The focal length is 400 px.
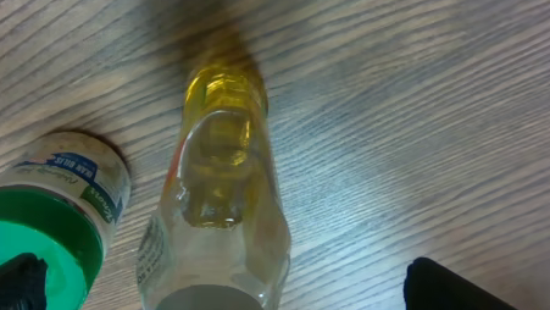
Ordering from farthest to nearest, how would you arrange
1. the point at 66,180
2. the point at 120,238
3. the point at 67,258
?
the point at 120,238 → the point at 66,180 → the point at 67,258

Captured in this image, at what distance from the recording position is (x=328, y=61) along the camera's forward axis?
8.51 inches

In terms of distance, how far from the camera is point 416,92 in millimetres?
230

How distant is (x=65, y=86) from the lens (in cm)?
20.9

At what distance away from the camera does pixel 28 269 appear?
0.08 metres

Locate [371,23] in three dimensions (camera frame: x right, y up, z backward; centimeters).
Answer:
(5.0, 6.9, -20.8)

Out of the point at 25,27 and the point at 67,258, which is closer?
the point at 67,258

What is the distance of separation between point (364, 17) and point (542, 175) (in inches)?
6.23

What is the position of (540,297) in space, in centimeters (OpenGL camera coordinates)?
(19.7, -10.5, -32.0)

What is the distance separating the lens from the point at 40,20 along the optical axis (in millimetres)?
191

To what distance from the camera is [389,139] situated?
0.799 ft

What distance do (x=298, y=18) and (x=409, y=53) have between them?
6.4 cm

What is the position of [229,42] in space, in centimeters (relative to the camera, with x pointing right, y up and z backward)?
(-2.4, 6.0, -20.6)

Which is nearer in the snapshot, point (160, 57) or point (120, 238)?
point (160, 57)

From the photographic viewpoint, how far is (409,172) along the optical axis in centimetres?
25.6

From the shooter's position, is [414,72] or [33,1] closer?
[33,1]

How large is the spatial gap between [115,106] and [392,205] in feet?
0.60

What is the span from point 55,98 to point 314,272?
0.679ft

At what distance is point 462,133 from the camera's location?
9.67 inches

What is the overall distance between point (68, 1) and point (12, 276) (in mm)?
159

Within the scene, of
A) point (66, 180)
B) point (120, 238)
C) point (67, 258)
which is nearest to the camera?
point (67, 258)

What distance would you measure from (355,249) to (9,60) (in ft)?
0.81

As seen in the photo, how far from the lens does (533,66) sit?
0.23 metres
